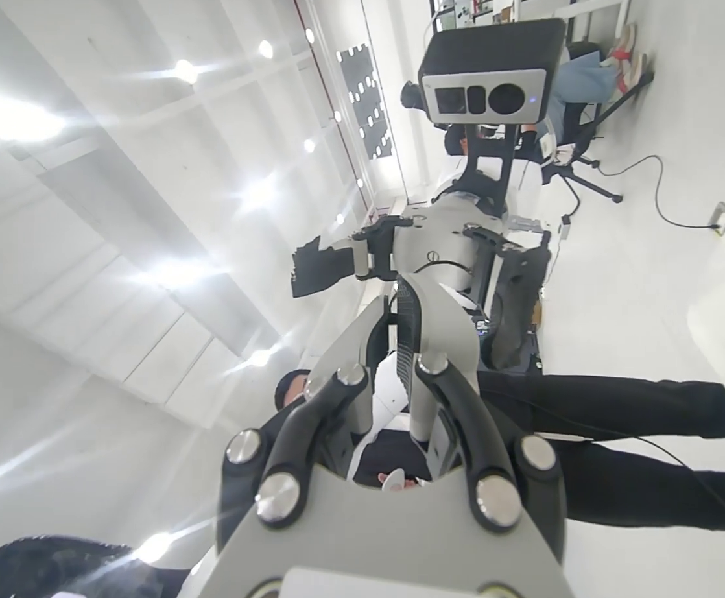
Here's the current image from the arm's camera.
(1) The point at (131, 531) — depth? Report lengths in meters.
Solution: 4.03 m from the camera.
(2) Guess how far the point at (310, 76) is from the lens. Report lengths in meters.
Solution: 5.55 m or so.
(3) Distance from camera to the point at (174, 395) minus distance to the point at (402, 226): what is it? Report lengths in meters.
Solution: by 4.07 m
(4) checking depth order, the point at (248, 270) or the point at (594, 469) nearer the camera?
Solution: The point at (594, 469) is nearer the lens.
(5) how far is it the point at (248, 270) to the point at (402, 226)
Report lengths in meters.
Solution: About 4.86 m, straight-line.
